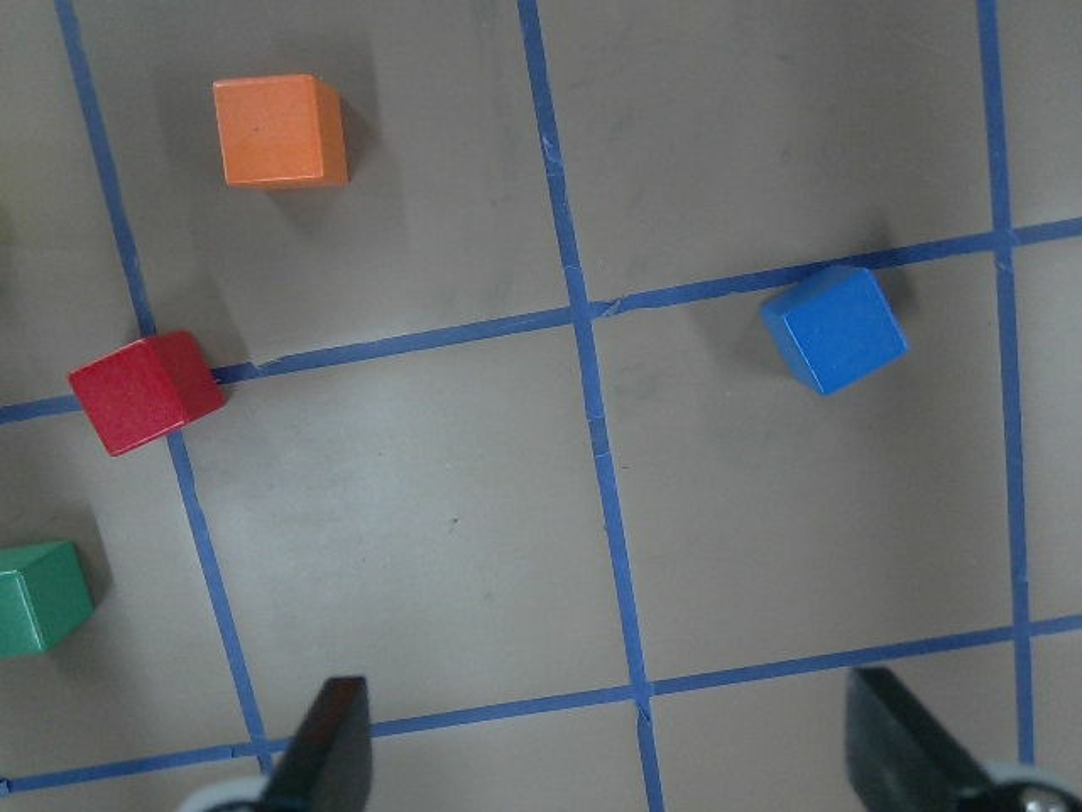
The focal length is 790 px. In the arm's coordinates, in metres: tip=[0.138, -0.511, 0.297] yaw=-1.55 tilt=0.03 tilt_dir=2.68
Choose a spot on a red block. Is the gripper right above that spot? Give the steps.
Red block: pixel (141, 393)
Where the gripper would land: (573, 433)
Error right in the image ≈ -0.224 m
Error up in the image ≈ 0.035 m
Image right, in the arm's axes = (cos(yaw), sin(yaw)) = (cos(-1.55), sin(-1.55)) = (0.021, -1.000)
Image up, in the arm's axes = (-sin(yaw), cos(yaw)) = (1.000, 0.021)
Move = error right × image right + error up × image up = -0.224 × (0.021, -1.000) + 0.035 × (1.000, 0.021) = (0.030, 0.225) m
Target = tip + move = (0.138, -0.511) + (0.030, 0.225) = (0.168, -0.286) m
Distance to move = √(0.030² + 0.225²) = 0.227 m
Lined up (within 0.02 m)? 0.227 ≥ 0.02, so no
